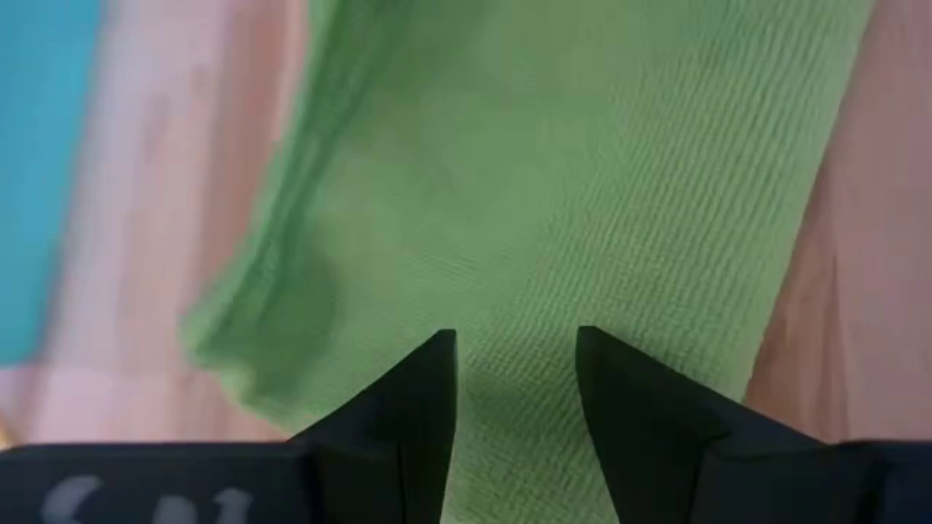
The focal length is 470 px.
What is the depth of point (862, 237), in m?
0.10
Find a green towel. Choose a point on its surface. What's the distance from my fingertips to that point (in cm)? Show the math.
Where the fingertips would meet: pixel (513, 349), depth ≈ 11.0 cm
Green towel: pixel (545, 168), depth ≈ 12.9 cm
Ahead = object depth - fingertip depth = 12.9 - 11.0 = 1.9 cm
Right of the fingertips ≈ 1.0 cm
Down from the fingertips ≈ -4.6 cm
Distance = sqrt(ahead^2 + right^2 + down^2) = sqrt(1.9^2 + 1.0^2 + (-4.6)^2) = 5.1 cm
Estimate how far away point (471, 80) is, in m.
0.14
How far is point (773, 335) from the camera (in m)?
0.11
